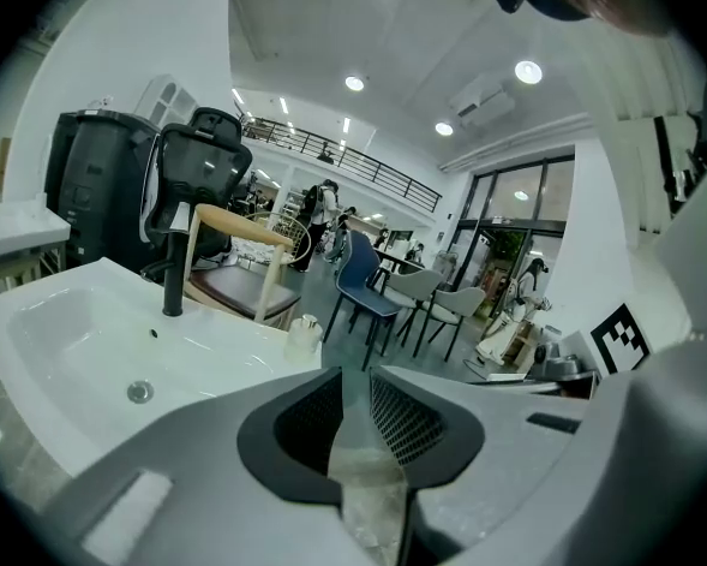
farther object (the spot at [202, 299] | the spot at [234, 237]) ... spot at [234, 237]
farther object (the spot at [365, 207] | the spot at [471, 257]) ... spot at [365, 207]
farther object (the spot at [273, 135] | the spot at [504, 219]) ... spot at [273, 135]
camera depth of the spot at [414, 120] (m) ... 4.32
